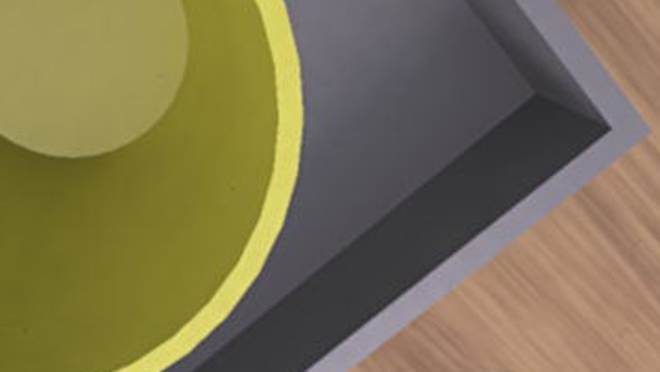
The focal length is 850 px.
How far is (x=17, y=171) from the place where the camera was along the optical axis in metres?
0.177

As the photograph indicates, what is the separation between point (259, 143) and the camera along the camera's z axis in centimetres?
11.8

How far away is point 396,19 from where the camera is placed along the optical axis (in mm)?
196

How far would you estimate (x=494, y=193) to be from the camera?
0.181 metres

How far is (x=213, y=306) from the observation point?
114 mm

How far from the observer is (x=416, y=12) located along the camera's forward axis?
196 mm

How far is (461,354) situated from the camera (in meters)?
0.227

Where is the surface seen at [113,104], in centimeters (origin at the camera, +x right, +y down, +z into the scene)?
(-4.9, -1.8, 18.8)

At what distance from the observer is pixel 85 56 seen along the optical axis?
0.184 metres

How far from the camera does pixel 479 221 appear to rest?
0.176 meters
